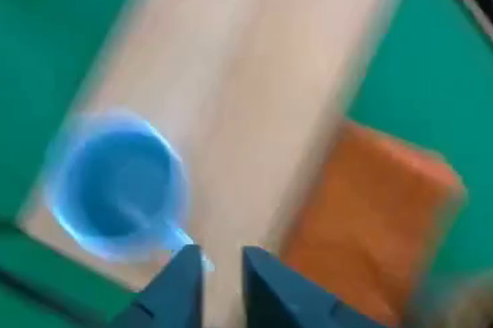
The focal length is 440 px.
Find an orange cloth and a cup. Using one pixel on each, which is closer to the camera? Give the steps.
Orange cloth: pixel (386, 192), depth ≈ 39.6 cm
Cup: pixel (116, 195), depth ≈ 29.4 cm
Compare the depths: 29.4 < 39.6
Closer: cup
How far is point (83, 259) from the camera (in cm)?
37.0
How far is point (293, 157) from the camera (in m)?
0.372
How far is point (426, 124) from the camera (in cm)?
40.7
